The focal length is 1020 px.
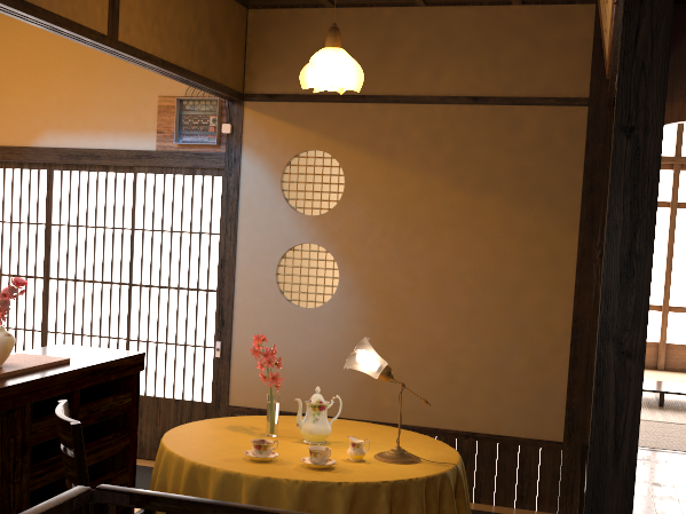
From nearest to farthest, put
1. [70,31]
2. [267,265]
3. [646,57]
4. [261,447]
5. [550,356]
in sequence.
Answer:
[646,57]
[261,447]
[70,31]
[550,356]
[267,265]

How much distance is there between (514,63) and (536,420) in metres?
2.15

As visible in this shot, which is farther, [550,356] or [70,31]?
[550,356]

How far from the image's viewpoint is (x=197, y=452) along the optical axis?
4.13 meters

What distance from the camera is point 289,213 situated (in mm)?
6563

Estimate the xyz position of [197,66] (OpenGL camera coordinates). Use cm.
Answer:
(-84, 109, -584)

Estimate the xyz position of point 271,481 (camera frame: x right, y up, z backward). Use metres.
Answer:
(-0.27, -0.85, -3.81)

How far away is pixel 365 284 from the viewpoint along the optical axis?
6453 millimetres

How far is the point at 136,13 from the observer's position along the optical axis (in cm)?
503

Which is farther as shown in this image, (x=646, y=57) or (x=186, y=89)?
(x=186, y=89)

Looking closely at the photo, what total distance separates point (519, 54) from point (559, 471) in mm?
2512

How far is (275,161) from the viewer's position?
259 inches

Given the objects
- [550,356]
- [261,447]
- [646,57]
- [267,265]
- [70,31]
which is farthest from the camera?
[267,265]

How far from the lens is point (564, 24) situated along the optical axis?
616 cm

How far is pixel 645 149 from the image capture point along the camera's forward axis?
7.61ft

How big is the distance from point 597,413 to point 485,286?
3948 millimetres

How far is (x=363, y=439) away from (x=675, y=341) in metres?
10.4

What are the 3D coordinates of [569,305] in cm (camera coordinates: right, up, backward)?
(135, -29, -617)

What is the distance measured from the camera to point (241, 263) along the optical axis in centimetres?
665

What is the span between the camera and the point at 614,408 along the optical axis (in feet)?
7.68

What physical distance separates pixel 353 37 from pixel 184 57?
49.8 inches

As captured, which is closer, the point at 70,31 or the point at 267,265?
the point at 70,31

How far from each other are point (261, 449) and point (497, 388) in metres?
2.56
